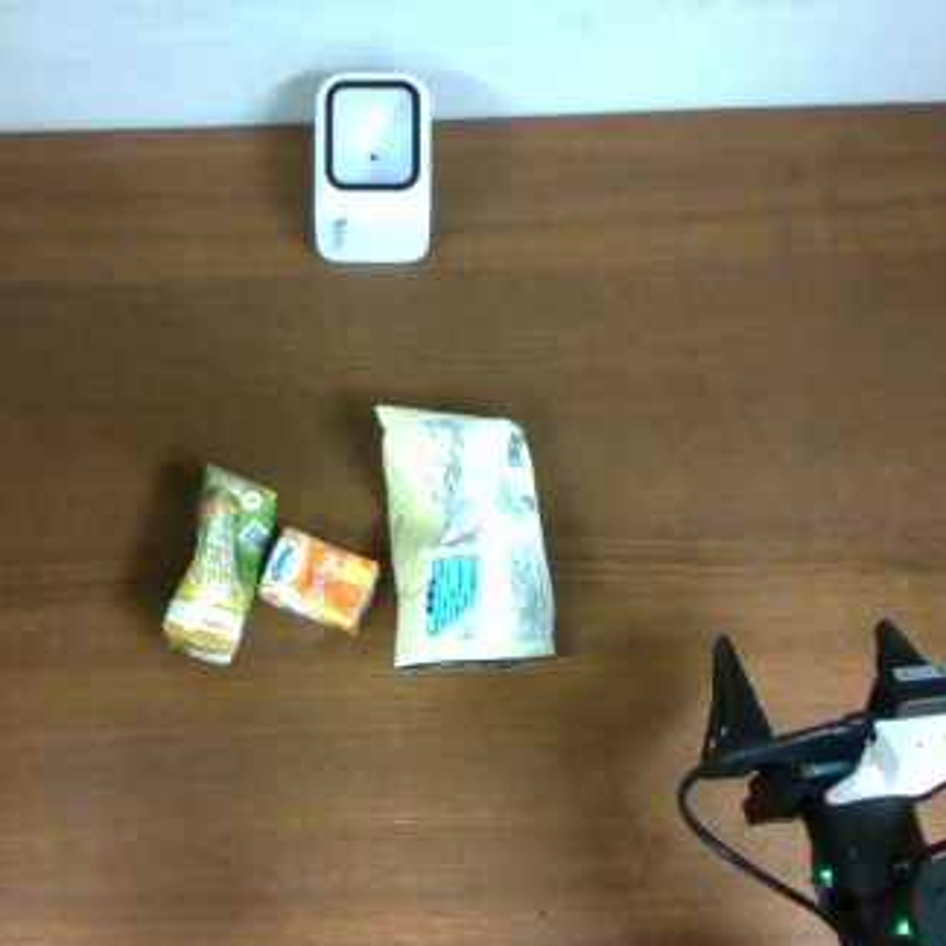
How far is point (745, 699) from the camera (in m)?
0.721
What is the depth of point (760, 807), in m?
0.722
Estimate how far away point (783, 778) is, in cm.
69.4
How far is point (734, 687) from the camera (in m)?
0.728
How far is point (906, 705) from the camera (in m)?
0.771
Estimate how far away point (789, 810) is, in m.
0.732
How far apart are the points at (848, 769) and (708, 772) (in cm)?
7.6
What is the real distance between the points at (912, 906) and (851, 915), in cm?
8.6
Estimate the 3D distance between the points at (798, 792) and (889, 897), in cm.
8.3
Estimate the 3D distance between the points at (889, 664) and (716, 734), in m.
0.113
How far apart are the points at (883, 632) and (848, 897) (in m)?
0.160
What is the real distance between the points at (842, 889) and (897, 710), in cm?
12.6
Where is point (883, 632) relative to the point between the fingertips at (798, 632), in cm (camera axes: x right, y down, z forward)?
4.8, 0.0, -0.2
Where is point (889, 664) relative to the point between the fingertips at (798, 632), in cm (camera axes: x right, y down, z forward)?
5.3, 1.9, 0.1
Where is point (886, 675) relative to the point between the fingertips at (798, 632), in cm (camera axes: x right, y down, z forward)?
5.1, 2.5, 0.1
